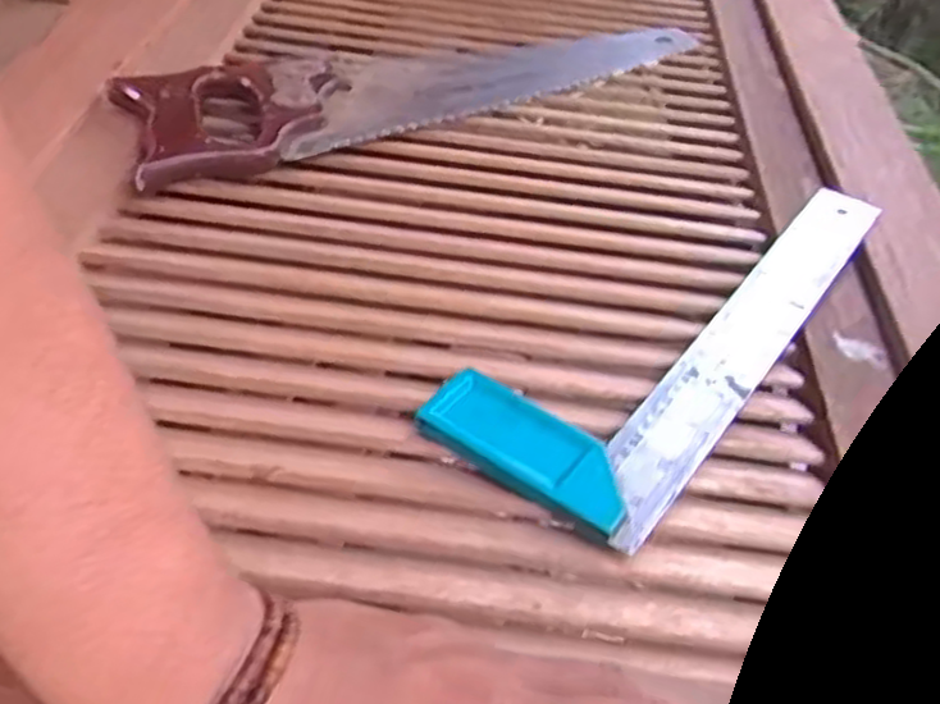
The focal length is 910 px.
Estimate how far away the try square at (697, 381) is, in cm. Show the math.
Opposite edges: (833, 190), (580, 531)
True size ~ 21.7 cm
Size in pixels = sqrt((833 - 580)**2 + (531 - 190)**2) = 425 px
Depth = focal length * true size / size in pixels = 910 * 21.7 / 425 = 46.5 cm
